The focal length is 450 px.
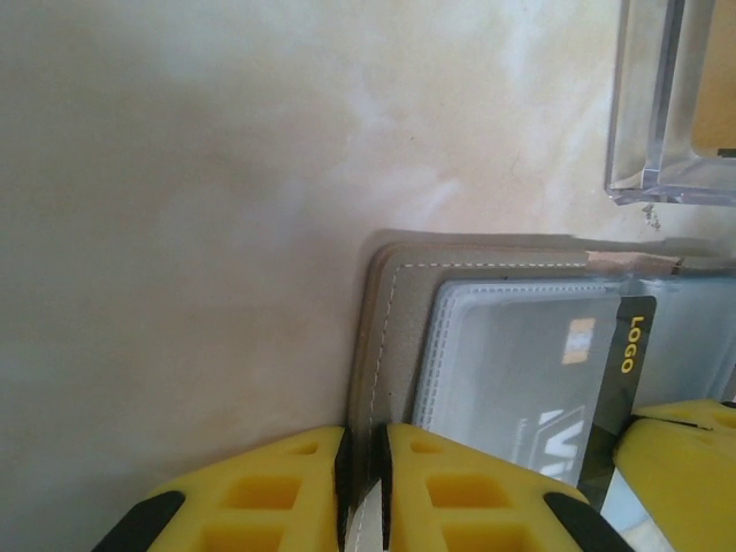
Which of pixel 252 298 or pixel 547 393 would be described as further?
pixel 547 393

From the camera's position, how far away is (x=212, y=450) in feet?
0.248

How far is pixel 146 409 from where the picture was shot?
0.067 meters

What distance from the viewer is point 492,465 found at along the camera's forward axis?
0.234 ft

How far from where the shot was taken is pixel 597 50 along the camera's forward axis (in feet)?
0.298

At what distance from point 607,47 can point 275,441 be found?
0.102 m

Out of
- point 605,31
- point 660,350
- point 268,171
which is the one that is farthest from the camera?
point 660,350

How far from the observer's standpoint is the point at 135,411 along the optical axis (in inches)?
2.62

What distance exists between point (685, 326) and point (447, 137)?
0.342 feet

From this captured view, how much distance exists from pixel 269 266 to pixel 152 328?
19 mm

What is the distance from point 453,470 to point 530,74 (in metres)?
0.072

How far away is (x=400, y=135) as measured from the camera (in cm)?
7.4

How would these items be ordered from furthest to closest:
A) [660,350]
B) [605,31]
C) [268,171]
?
1. [660,350]
2. [605,31]
3. [268,171]

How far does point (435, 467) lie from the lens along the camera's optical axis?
71 mm

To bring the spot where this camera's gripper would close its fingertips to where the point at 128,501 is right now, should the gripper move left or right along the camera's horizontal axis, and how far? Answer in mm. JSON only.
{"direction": "left", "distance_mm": 38}

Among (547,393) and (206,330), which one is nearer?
(206,330)

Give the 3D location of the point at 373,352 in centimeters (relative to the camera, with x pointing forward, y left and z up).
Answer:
(8.3, -0.2, -1.3)

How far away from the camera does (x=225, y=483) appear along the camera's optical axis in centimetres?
6.7

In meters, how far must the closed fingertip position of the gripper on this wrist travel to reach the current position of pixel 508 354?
0.036

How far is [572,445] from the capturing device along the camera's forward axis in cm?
11.6

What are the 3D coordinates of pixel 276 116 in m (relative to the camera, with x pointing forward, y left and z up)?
(0.063, 0.012, 0.023)

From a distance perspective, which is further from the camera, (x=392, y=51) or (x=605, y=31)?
(x=605, y=31)

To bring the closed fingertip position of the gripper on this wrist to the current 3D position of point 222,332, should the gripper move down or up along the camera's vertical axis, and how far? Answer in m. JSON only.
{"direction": "up", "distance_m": 0.026}

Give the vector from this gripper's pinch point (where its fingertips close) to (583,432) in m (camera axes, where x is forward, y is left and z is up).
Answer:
(0.023, -0.057, -0.006)

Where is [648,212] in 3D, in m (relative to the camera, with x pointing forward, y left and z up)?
(0.121, -0.078, 0.018)
